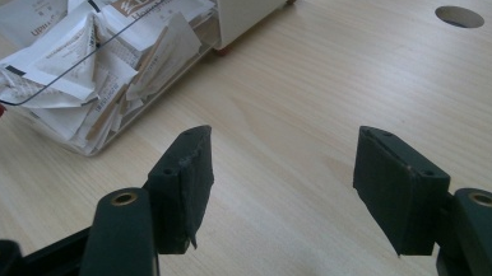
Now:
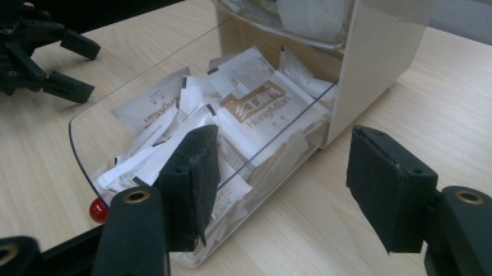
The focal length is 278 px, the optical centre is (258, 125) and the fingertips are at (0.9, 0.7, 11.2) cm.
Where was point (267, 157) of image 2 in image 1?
[152, 42]
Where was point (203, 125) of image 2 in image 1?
[87, 22]
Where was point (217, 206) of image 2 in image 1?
[104, 92]
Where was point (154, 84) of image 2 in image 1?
out of view
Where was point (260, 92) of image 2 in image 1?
out of view
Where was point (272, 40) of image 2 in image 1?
out of view
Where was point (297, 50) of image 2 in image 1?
out of view
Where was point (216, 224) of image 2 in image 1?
[105, 109]
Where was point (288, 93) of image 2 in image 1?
out of view
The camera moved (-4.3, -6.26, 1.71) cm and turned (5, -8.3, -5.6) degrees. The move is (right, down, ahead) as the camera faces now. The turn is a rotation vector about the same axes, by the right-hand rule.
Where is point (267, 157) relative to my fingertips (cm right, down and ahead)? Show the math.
In image 1: (152, 42)
Lens distortion: small
Corrected for the turn = (152, 42) rotated by (-5, 8.3, 5.6) degrees = (205, 63)
Shift in y = 63 - 157 = -94 px
Pixels from centre = 63 - 125 = -62 px
Depth = (focal length * move down - pixels from centre * move ahead) / shift = (278 * (-6.26) - (-62) * 1.71) / (-94) = (-1740.28 - (-106.02)) / (-94) = -1634.26 / (-94) = 17.4 cm
Right of the camera = (x - centre x) * depth / focal length = (267 - 258) * 17.4 / 278 = 0.6 cm
Down from the camera = (y - centre y) * depth / focal length = (157 - 125) * 17.4 / 278 = 2.0 cm
From the fingertips = (right, down, depth) - fingertips = (0.6, 2.0, 17.4) - (0.9, 0.7, 11.2) = (-0.3, 1.3, 6.2) cm
Between the fingers? no
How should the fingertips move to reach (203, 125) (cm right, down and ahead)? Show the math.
In image 1: (87, 22)
Lens distortion: small
Corrected for the turn = (87, 22) rotated by (-5, 8.3, 5.6) degrees = (151, 42)
Shift in y = 42 - 125 = -83 px
Pixels from centre = 42 - 125 = -83 px
Depth = (focal length * move down - pixels from centre * move ahead) / shift = (278 * (-6.26) - (-83) * 1.71) / (-83) = (-1740.28 - (-141.93)) / (-83) = -1598.35 / (-83) = 19.3 cm
Right of the camera = (x - centre x) * depth / focal length = (203 - 258) * 19.3 / 278 = -3.8 cm
Down from the camera = (y - centre y) * depth / focal length = (125 - 125) * 19.3 / 278 = 0.0 cm
From the fingertips = (right, down, depth) - fingertips = (-3.8, 0.0, 19.3) - (0.9, 0.7, 11.2) = (-4.7, -0.7, 8.1) cm
Between the fingers? no
